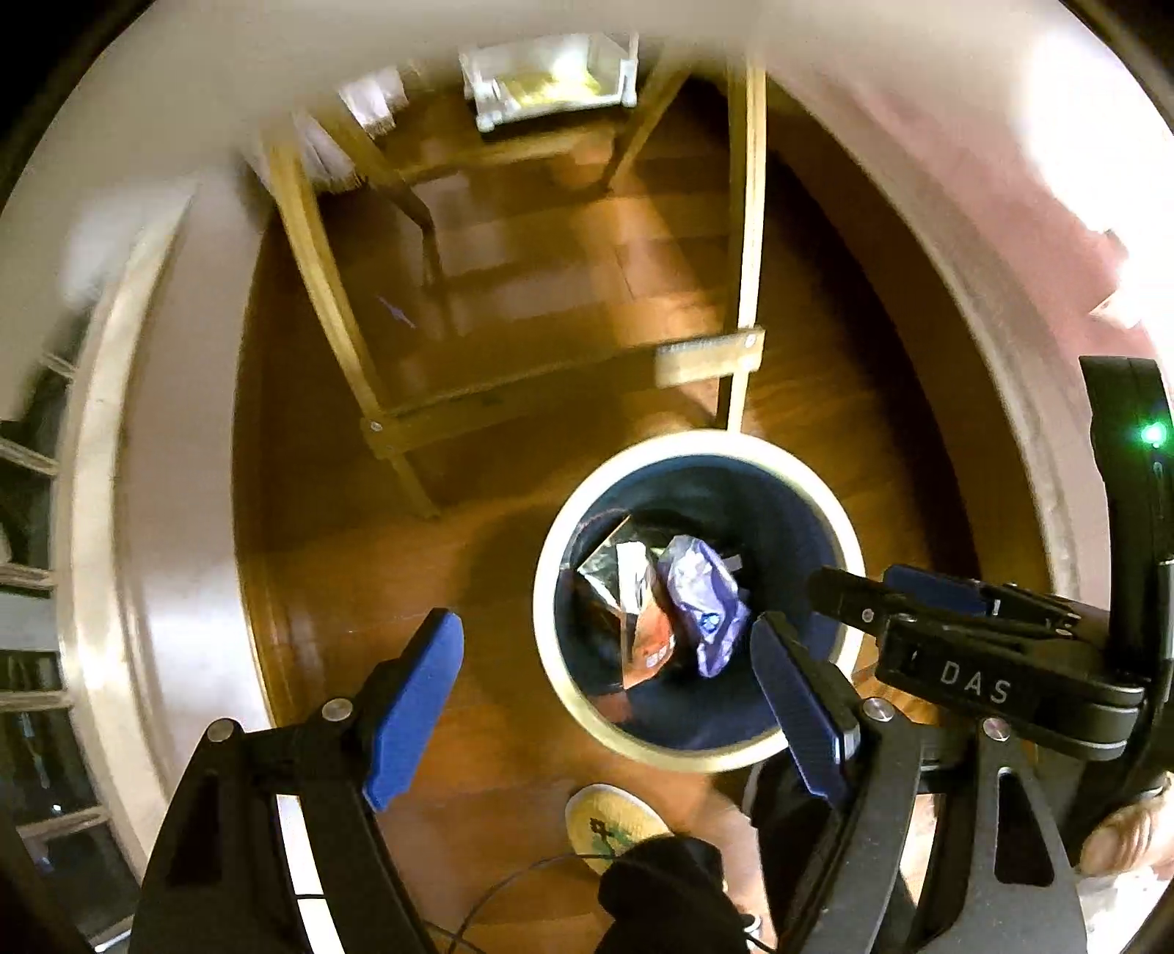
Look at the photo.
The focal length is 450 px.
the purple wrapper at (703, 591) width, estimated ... 0.057 m.
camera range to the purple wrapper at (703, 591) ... 0.399 m.
